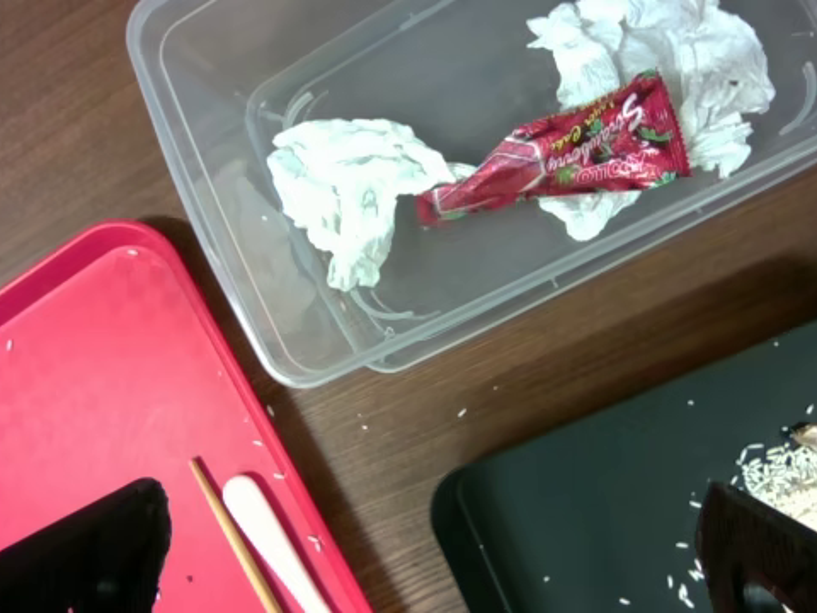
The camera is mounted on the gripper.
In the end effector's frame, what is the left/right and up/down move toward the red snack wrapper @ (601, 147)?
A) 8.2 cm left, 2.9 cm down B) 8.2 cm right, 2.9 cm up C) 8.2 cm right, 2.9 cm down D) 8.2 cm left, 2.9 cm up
B)
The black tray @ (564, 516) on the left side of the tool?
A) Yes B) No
B)
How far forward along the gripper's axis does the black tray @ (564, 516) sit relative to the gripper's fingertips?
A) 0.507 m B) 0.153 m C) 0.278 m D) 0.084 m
B)
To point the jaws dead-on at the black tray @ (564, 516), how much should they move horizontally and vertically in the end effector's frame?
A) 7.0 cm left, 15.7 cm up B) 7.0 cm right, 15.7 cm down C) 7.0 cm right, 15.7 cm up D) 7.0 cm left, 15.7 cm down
B)
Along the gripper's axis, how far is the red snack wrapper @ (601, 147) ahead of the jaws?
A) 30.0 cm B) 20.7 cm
B)
